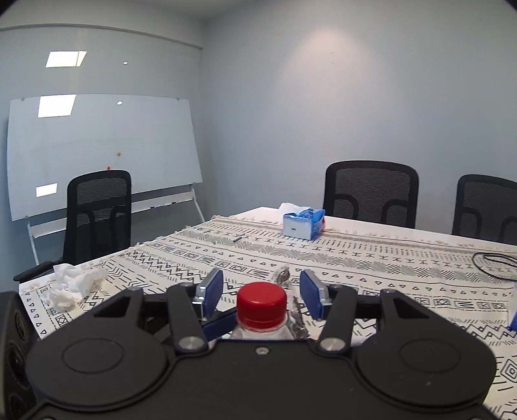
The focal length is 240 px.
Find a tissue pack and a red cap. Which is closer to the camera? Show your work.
Tissue pack: at (307, 223), depth ≈ 77.0 cm
Red cap: at (261, 301), depth ≈ 11.5 cm
Depths: 11.5 < 77.0
Closer: red cap
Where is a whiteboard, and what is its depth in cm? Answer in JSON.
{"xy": [144, 136], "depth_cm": 188.6}
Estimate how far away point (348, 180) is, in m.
1.106
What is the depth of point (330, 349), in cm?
5.6
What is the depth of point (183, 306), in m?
0.078
